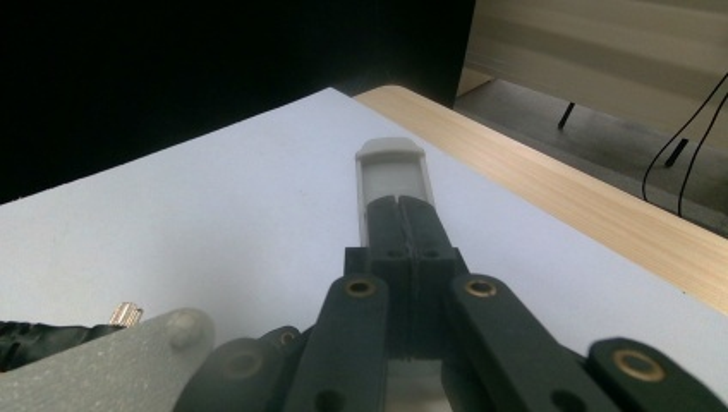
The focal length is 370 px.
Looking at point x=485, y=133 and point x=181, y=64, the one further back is point x=181, y=64.
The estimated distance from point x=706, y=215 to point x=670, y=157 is 10.7 in.
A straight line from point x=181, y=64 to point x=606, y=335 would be 27.3 in long.
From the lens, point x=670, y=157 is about 54.0 in away.
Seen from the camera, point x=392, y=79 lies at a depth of 41.7 in.
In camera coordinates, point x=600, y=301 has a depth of 9.2 in.
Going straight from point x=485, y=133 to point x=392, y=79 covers 27.5 in.
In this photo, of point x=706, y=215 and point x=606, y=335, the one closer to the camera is point x=606, y=335.
